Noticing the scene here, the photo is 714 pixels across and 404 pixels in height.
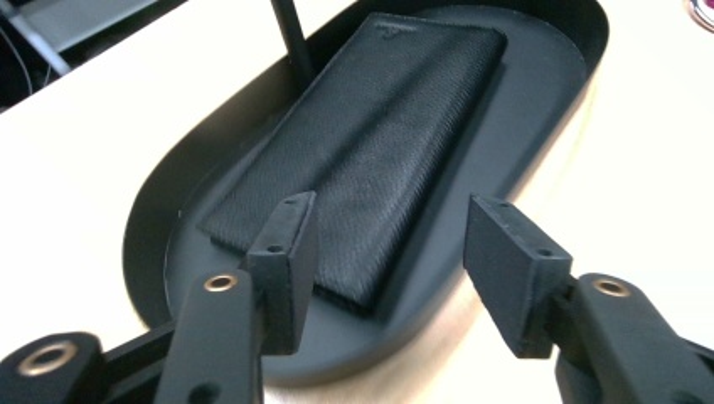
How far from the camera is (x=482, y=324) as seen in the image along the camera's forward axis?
0.146 m

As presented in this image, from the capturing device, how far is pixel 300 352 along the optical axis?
148 mm

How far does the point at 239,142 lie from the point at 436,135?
0.115 meters

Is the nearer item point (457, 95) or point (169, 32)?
point (457, 95)

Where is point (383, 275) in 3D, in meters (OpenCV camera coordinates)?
(0.010, 0.029, 0.147)

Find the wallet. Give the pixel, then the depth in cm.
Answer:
[379,127], 19.0 cm

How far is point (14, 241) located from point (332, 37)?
22.7cm

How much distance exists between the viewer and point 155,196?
7.04 inches

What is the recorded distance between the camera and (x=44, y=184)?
0.235 meters

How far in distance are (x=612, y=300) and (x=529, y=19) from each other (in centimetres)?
24.8

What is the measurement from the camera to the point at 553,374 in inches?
5.21

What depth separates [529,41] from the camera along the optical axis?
241 mm

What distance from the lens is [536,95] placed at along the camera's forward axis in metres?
0.212

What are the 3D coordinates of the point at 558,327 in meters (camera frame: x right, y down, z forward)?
(0.039, 0.025, 0.071)

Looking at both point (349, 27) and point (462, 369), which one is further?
point (349, 27)

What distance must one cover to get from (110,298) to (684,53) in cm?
34.8

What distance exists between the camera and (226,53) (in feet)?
0.974

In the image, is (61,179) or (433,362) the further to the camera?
(61,179)
